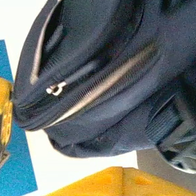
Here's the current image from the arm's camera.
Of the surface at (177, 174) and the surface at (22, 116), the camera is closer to the surface at (22, 116).
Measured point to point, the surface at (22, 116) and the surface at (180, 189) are 0.166 metres apart.
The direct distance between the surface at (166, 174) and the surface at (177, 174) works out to 0.022 metres.
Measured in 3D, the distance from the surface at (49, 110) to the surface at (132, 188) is 0.123 metres.
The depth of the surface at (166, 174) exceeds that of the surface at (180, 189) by 0.218 metres.
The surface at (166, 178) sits 0.295 metres from the camera.
